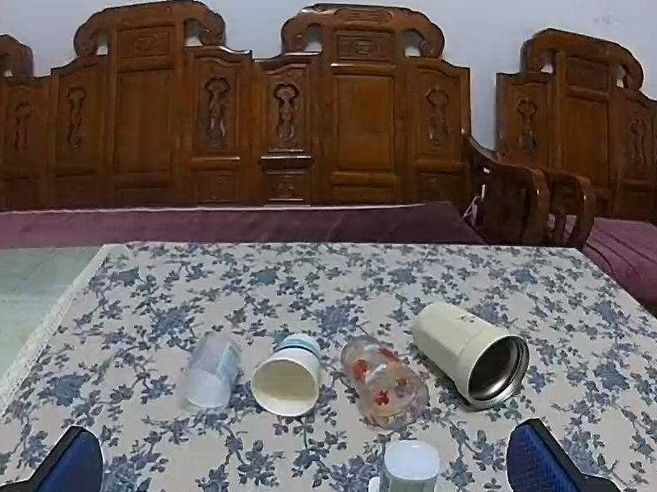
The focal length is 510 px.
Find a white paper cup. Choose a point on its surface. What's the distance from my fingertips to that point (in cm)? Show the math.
Where the fingertips would meet: pixel (305, 416), depth ≈ 13.1 cm
White paper cup: pixel (287, 374), depth ≈ 51.8 cm
Ahead = object depth − fingertip depth = 51.8 − 13.1 = 38.7 cm
Right of the fingertips ≈ -2.0 cm
Down from the fingertips ≈ 5.8 cm
Straight-line distance = √(ahead² + right² + down²) = √(38.7² + (-2.0)² + 5.8²) = 39.2 cm
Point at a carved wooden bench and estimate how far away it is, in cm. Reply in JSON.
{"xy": [225, 139], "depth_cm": 155.5}
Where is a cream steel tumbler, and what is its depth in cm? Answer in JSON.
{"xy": [469, 355], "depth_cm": 51.2}
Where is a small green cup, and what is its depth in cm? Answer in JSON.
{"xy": [410, 475], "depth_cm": 37.6}
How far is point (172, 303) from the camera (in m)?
0.749
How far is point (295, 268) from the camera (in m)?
0.875
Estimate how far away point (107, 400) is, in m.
0.535
